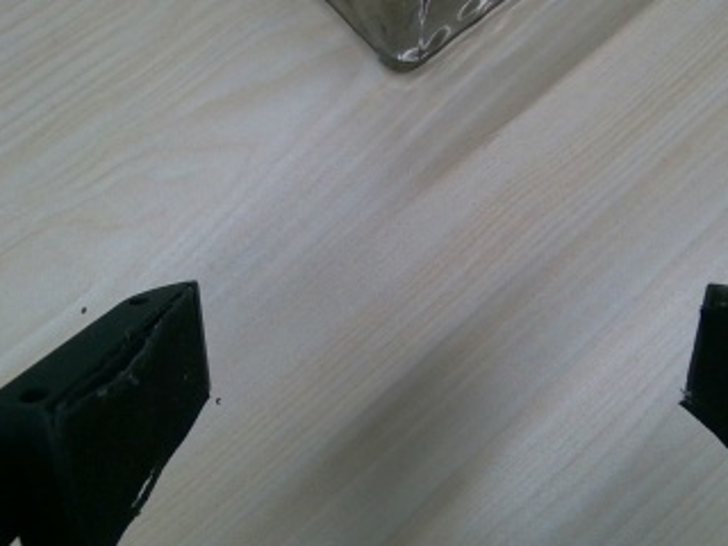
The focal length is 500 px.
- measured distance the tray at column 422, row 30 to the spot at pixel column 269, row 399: 14.0 cm.
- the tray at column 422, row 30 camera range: 18.0 cm.
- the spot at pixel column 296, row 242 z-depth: 16.9 cm.
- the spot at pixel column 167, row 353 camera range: 7.8 cm.
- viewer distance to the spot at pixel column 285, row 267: 16.8 cm.
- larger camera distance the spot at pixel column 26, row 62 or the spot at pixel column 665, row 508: The spot at pixel column 26, row 62.
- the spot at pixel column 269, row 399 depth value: 15.9 cm.
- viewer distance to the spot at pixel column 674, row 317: 15.6 cm.
